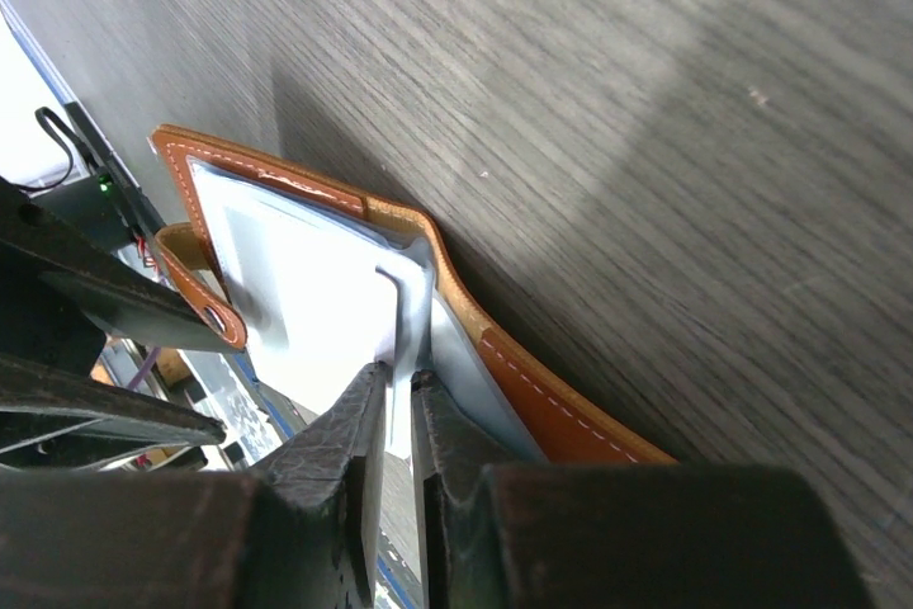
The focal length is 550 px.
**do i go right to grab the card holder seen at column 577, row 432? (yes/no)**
yes

